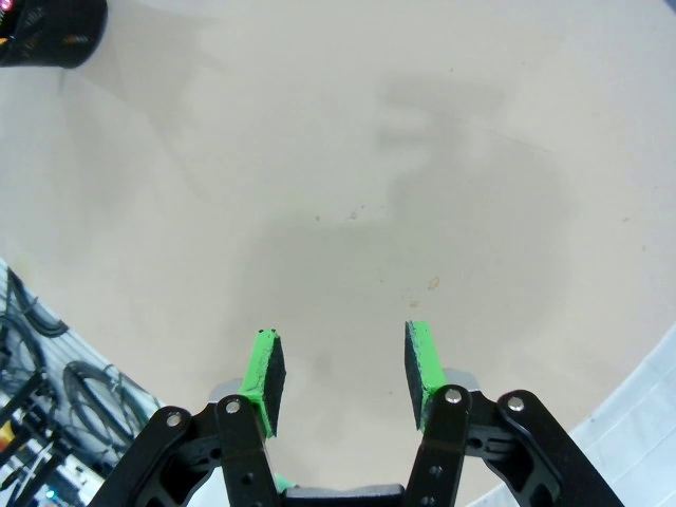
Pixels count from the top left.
distance camera the point at (27, 241)
(in millimetres) I'd say 333 mm.
Work out whether the point at (618, 368) or the pen holder near (52, 31) is the more distant one. The point at (618, 368), it's more distant.
If I'm looking through this camera, how far away is the point at (462, 340) (millimetres)? 303 mm, roughly.
Quick one: depth of the point at (633, 95) (millimetres)? The camera is 211 mm from the point at (633, 95).
I'd like the distance from the camera to the point at (260, 252). (in millimetres) That's 299 mm.
Tell me the distance between the camera and the point at (41, 54). (in millimetres) 202 mm, roughly.
Please determine how far apart the point at (27, 241) and the pen holder near (52, 31) are. (in millimetres) Best guess: 248 mm.
What's the camera's distance to the point at (479, 281) (millimetres)? Roughly 283 mm.
